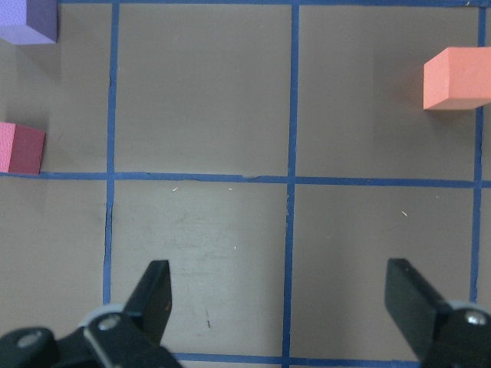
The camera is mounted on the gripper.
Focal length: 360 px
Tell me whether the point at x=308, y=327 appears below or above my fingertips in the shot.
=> below
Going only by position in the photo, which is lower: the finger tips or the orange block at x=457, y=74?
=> the finger tips
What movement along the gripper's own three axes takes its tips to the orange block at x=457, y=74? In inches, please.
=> 8.4 right; 4.2 up; 10.8 forward
